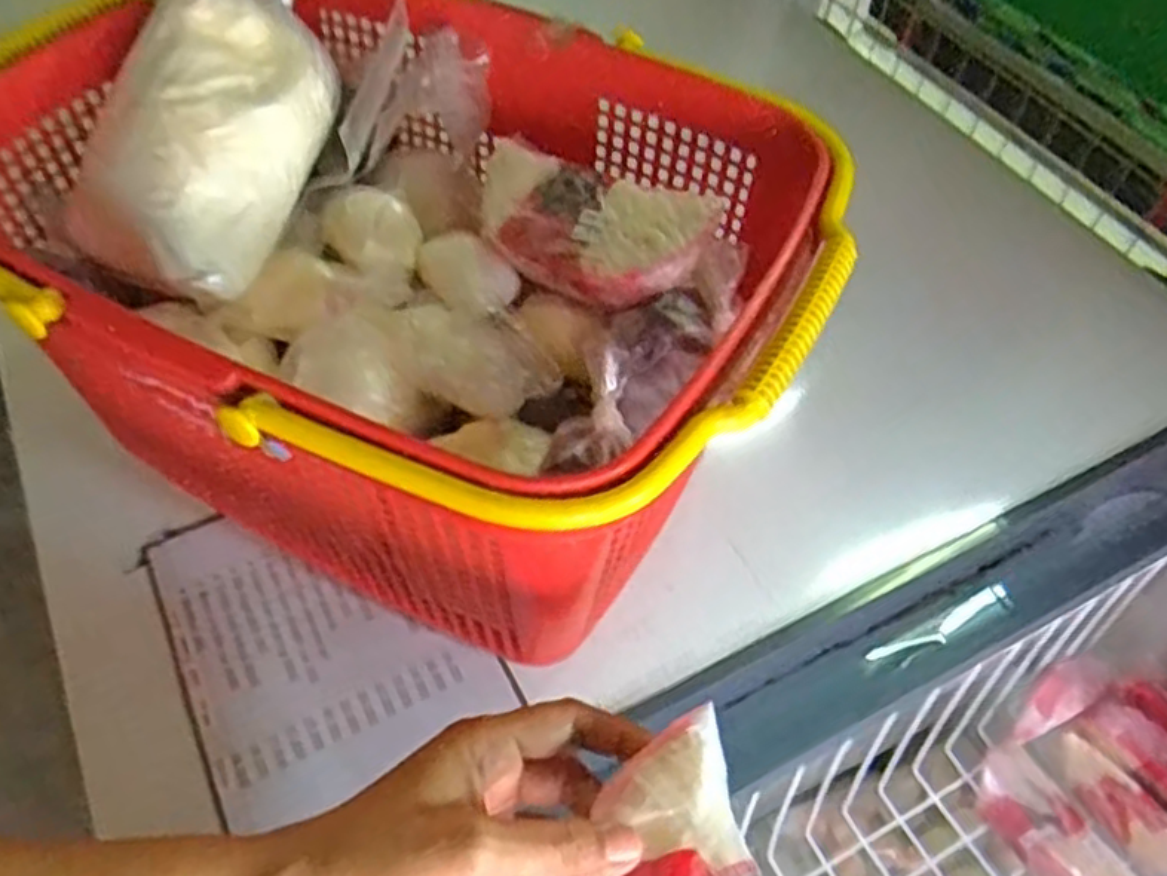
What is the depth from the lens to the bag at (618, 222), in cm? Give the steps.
Edges: (486, 167), (716, 233)
Physical span across the view ≈ 12.2 cm
Span in the image = √((716 − 486)² + (233 − 167)²) = 239 px
Focal length ≈ 910 px
Depth = focal length × physical span ÷ span in the image = 910 × 12.2 ÷ 239 = 46.5 cm
